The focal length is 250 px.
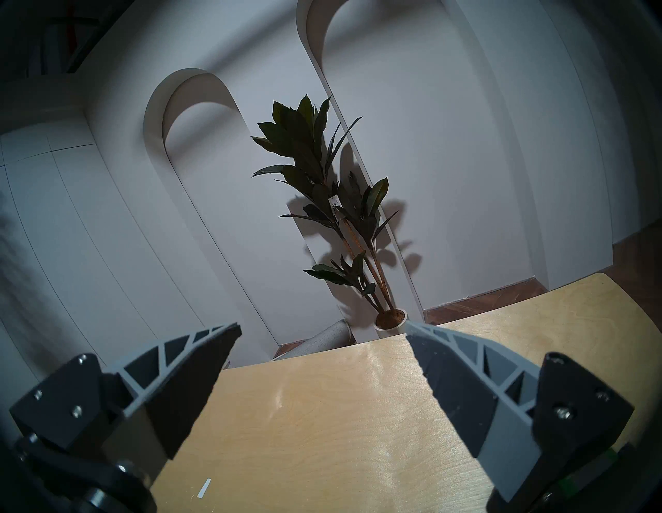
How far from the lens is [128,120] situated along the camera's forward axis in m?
1.529

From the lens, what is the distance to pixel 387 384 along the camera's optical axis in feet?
1.528

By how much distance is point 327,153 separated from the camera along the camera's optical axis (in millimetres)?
1271

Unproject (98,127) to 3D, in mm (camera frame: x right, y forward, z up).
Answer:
(-1746, 1581, 985)

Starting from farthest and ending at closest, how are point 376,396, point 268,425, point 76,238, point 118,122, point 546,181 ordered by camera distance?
1. point 118,122
2. point 76,238
3. point 546,181
4. point 268,425
5. point 376,396

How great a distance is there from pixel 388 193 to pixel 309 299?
99.3cm

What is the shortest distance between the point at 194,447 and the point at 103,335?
135.0 cm

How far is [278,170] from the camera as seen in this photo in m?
1.211

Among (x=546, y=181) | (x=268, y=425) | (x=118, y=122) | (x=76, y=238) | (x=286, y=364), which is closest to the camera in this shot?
(x=268, y=425)

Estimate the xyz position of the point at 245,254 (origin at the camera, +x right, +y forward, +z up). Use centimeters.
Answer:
(-62.1, 195.9, 0.0)

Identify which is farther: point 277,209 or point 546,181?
point 277,209

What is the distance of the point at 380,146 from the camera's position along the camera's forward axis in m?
1.457

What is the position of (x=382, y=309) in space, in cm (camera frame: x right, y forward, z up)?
(35.2, 151.7, -33.5)

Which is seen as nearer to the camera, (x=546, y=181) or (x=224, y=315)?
(x=546, y=181)

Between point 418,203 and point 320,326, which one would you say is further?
point 320,326

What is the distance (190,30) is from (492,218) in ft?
7.118

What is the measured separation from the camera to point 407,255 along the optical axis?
1.678m

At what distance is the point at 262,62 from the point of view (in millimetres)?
1238

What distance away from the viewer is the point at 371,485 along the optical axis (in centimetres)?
30.5

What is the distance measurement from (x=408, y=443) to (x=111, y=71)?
2590 mm

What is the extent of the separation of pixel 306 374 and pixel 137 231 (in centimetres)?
190.7

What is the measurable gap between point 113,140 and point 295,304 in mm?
1891

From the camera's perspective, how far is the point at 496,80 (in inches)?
40.54
